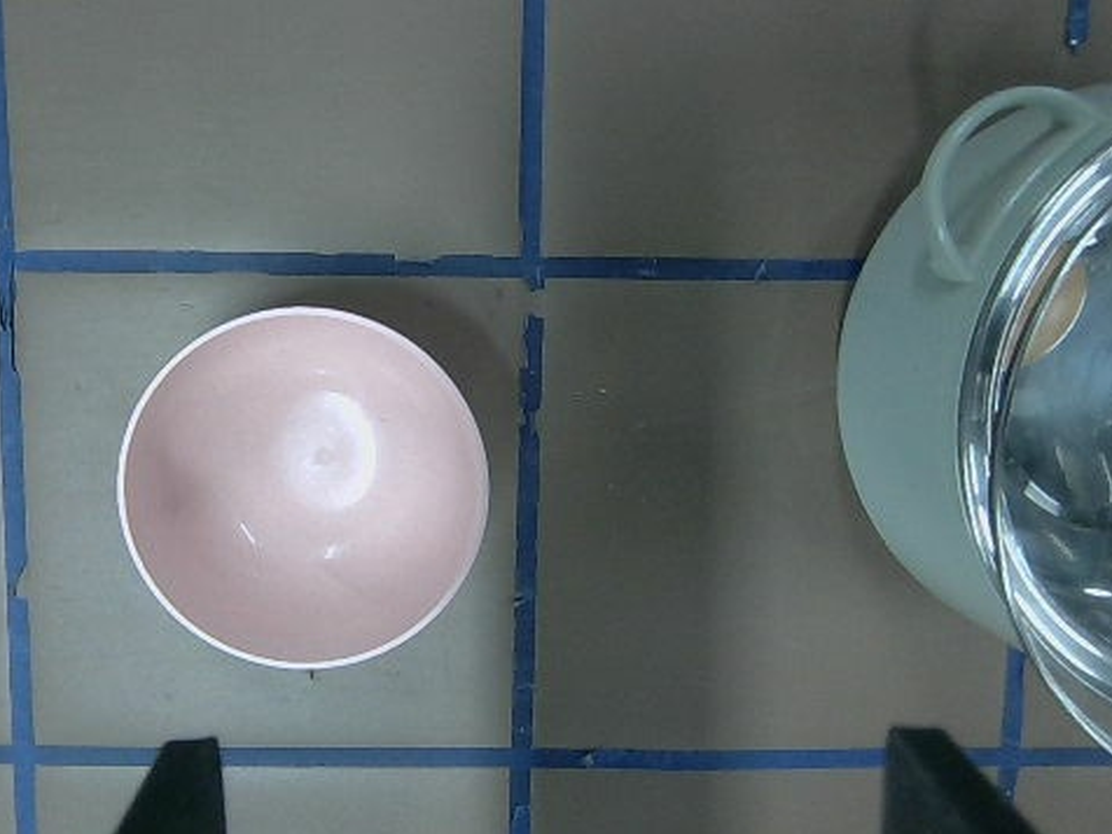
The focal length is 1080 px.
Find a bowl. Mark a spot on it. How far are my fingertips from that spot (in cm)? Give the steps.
Where the fingertips would meet: at (545, 763), depth ~ 16.0 cm
Bowl: at (302, 459), depth ~ 49.4 cm
Forward = object depth - fingertip depth = 49.4 - 16.0 = 33.4 cm
Right of the fingertips ~ -8.6 cm
Down from the fingertips ~ -1.7 cm
Distance = sqrt(forward**2 + right**2 + down**2) = sqrt(33.4**2 + (-8.6)**2 + (-1.7)**2) = 34.5 cm
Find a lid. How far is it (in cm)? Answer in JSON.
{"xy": [1080, 407], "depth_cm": 46.9}
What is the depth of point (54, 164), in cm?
48.0
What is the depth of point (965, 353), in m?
0.37
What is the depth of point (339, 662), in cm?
44.0
